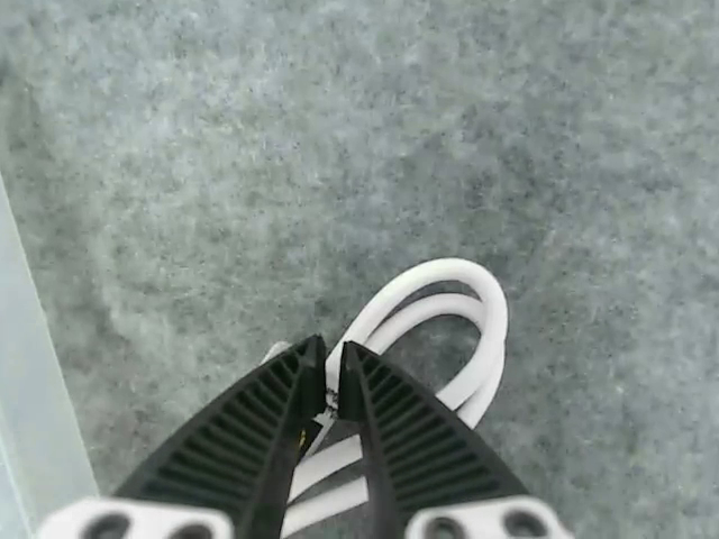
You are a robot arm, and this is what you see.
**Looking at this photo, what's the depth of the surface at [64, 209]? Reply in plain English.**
I'd estimate 5.7 inches.

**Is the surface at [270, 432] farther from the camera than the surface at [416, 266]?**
no

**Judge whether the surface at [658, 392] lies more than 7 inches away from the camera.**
no

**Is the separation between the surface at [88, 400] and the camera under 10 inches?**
yes

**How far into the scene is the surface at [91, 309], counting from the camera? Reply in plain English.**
Roughly 5.6 inches from the viewpoint.

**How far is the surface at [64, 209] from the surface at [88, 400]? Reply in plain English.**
About 2.1 inches.

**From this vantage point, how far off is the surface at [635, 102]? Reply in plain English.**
Roughly 5.5 inches from the viewpoint.

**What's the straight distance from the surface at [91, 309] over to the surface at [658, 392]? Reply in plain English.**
approx 6.0 inches

